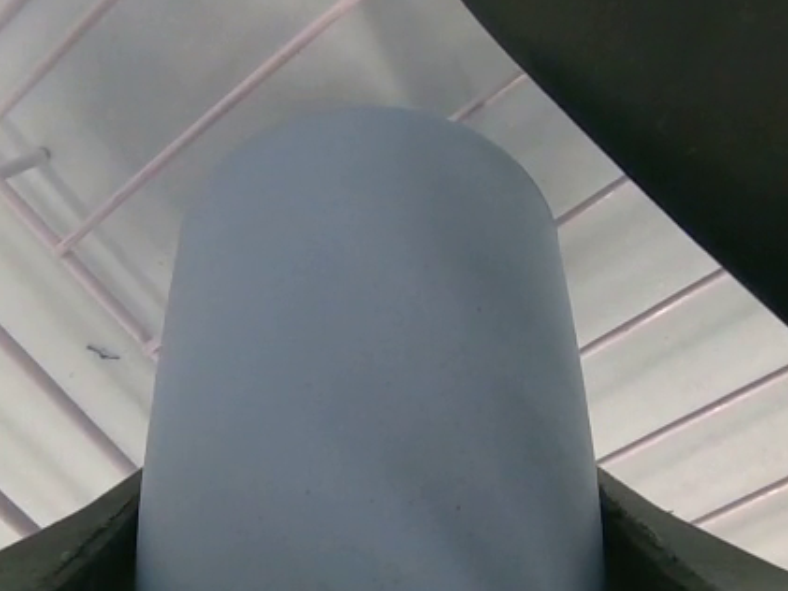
Question: How distant is the light-blue cup at 369,487 from the gripper fingertips?
Answer: ~6.2 cm

